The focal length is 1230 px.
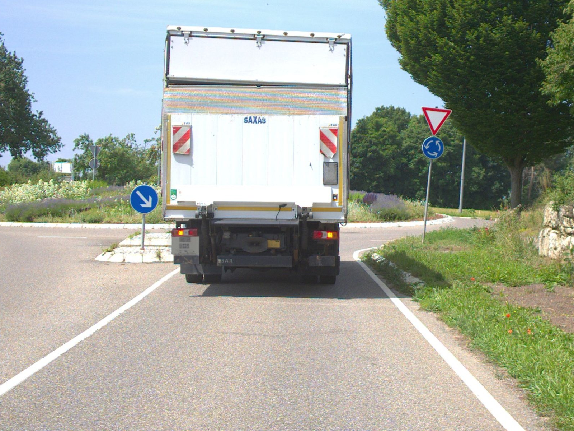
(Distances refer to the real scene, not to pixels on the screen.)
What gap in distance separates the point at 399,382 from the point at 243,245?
7385 mm

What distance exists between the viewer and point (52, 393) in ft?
28.9

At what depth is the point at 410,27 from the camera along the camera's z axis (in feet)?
111

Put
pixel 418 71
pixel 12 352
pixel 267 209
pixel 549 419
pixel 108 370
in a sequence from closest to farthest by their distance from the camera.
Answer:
pixel 549 419 → pixel 108 370 → pixel 12 352 → pixel 267 209 → pixel 418 71

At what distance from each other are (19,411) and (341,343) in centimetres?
453

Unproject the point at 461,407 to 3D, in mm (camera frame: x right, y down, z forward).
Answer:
(1235, 1344, 8684)

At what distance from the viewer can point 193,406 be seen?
332 inches

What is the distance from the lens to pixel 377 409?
8.54 meters

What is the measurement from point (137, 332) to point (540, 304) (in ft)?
20.7

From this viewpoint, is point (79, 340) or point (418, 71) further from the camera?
point (418, 71)

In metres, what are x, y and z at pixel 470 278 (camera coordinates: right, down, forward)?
(2.83, 0.97, 18.97)

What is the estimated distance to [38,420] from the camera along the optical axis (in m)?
7.93

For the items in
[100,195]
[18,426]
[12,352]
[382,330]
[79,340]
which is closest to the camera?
[18,426]

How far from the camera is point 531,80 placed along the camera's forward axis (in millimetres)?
32321

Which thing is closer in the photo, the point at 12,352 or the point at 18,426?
the point at 18,426

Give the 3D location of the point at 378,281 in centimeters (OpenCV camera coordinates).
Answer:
(149, 107, 1994)

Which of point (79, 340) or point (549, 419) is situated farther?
point (79, 340)

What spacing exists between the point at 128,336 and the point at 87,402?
371 cm

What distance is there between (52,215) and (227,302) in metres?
29.8

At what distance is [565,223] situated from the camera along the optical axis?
2162 centimetres

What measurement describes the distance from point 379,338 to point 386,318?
6.44 ft

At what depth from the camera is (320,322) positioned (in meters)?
13.9

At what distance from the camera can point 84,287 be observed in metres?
18.1
